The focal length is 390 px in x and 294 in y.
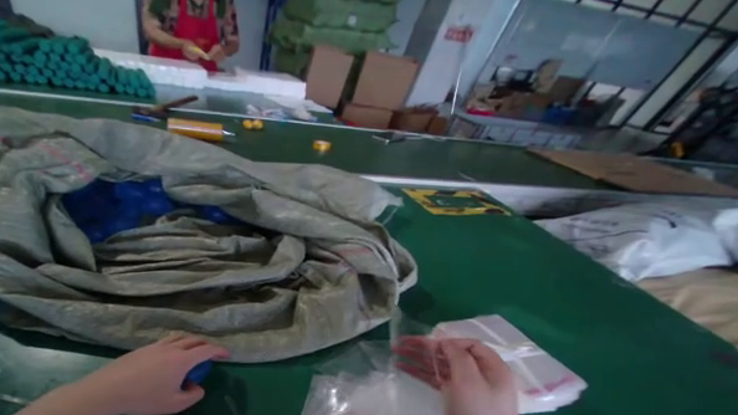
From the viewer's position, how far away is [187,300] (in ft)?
1.55

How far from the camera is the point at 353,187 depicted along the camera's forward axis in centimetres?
90.6

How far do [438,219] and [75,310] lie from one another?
846 millimetres

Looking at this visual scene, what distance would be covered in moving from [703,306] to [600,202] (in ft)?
2.01

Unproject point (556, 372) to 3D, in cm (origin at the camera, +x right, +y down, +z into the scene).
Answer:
(23.1, 26.4, 47.3)

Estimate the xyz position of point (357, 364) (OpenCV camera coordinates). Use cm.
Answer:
(-0.8, 25.5, 44.6)

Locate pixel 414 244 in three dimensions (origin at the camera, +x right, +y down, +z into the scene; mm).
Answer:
(91, 104, 855)

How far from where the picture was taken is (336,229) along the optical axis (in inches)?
23.65

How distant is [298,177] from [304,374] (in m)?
0.62

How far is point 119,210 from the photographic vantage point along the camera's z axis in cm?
64.4

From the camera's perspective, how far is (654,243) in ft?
3.93

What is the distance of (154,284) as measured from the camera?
45.2 cm

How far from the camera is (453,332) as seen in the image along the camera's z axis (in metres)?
0.51

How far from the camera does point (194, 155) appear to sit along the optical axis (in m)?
0.76

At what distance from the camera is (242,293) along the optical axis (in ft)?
1.69

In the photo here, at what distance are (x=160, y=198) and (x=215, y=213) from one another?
0.11m

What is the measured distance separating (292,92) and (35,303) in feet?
6.91

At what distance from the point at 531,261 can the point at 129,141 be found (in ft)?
2.79
